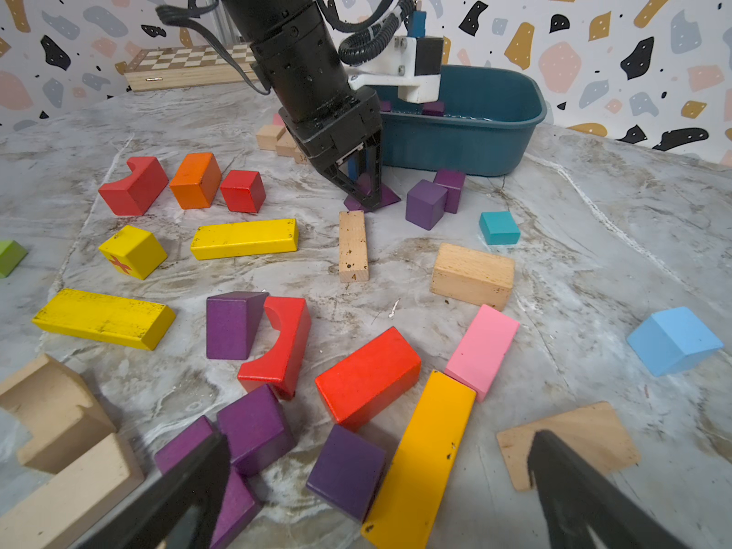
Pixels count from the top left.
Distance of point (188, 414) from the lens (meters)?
It's 0.203 meters away.
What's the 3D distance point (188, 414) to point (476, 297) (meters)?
About 0.212 meters, straight-line.
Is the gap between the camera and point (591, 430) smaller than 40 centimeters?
yes
